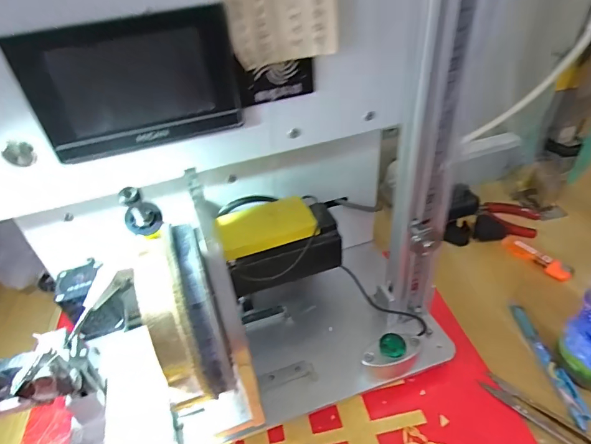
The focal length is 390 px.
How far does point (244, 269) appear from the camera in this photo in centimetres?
34.7

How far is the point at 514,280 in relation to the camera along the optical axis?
18.18 inches

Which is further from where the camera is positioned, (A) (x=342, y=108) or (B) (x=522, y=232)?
(B) (x=522, y=232)

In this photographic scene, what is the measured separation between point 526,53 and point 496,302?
36.0 cm

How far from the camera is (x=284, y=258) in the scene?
363mm

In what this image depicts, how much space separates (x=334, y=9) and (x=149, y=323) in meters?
0.236

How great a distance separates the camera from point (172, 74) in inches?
10.65

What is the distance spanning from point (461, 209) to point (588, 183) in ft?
0.672

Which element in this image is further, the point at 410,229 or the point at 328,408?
the point at 328,408

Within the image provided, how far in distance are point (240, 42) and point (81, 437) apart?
13.35 inches

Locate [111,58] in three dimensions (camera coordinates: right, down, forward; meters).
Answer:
(-0.116, -0.103, 0.248)

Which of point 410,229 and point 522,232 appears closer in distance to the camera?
point 410,229

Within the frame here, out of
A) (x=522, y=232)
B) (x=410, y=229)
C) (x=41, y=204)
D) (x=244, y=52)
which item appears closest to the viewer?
(x=244, y=52)

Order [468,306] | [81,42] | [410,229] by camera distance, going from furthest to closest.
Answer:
[468,306], [410,229], [81,42]

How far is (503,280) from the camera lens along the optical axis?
0.464 m

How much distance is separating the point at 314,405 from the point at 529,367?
0.682 feet

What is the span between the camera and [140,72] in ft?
0.860

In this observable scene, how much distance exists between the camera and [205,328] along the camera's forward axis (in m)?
0.217

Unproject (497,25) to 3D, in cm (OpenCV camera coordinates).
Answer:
(27.2, -26.4, 54.8)

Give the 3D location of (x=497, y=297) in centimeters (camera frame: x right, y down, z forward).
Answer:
(22.6, 8.5, 44.6)

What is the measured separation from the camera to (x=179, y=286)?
214mm

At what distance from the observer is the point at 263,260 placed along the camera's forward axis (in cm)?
35.5

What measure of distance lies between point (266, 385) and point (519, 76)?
1.780 ft
